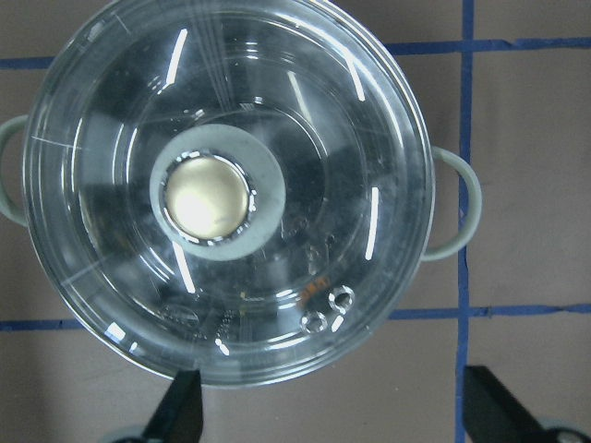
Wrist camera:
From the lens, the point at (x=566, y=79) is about 37.6cm away.
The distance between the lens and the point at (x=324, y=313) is 27.9cm.
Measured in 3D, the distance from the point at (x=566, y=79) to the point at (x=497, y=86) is 6.1cm.
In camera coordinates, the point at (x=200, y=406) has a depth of 14.7cm.
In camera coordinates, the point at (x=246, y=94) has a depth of 31.0cm.
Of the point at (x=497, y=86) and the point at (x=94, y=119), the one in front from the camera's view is the point at (x=94, y=119).
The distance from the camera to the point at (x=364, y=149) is 29.2cm.
